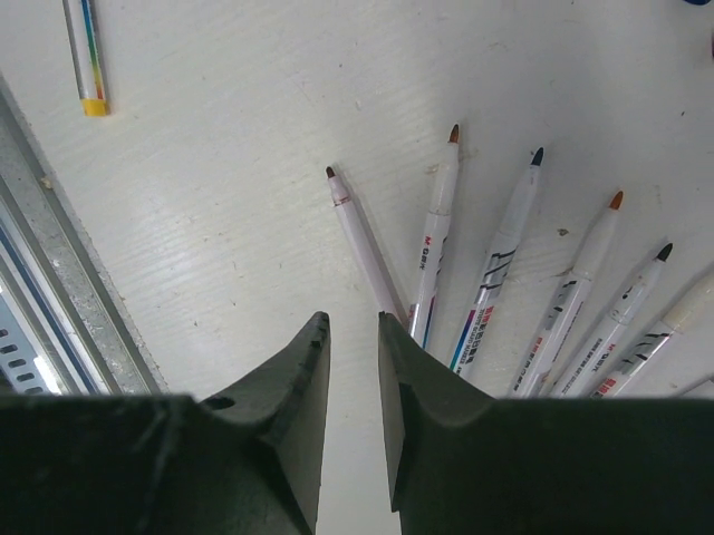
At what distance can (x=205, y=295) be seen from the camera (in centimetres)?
23.2

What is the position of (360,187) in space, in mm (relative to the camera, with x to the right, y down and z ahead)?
(1, -37, 194)

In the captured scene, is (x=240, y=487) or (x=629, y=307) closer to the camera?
(x=240, y=487)

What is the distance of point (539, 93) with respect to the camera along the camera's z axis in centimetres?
16.6

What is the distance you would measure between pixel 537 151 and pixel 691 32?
61 mm

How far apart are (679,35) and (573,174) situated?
56 mm

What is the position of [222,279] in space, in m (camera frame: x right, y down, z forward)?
(-0.071, 0.005, 0.226)

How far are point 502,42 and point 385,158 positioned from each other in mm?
62

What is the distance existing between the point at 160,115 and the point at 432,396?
0.633 feet

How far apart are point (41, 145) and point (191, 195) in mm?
89

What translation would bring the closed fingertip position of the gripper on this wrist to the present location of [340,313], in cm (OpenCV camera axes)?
(-0.7, 0.4, 6.7)

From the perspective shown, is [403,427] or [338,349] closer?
[403,427]

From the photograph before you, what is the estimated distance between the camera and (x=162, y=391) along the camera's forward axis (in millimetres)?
264

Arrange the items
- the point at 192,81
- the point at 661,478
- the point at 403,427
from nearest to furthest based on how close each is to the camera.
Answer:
1. the point at 661,478
2. the point at 403,427
3. the point at 192,81

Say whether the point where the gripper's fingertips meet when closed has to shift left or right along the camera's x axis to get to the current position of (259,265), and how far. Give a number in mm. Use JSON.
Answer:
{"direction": "left", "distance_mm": 49}

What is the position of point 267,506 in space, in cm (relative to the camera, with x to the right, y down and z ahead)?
(-1.3, 3.4, 6.2)

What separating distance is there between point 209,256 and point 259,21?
11.2 centimetres

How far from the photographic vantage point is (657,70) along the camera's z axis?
0.155 metres

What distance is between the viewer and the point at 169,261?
231 millimetres

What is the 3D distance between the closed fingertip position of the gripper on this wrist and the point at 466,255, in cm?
6.9

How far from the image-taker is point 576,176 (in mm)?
172

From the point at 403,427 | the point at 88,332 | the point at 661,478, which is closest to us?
the point at 661,478

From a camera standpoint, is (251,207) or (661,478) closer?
(661,478)

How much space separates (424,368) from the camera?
95 millimetres

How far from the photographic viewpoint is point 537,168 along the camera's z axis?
16.8 cm

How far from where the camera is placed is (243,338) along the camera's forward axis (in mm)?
235

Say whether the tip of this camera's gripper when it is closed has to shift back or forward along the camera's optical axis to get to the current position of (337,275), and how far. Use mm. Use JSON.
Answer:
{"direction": "forward", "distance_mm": 61}
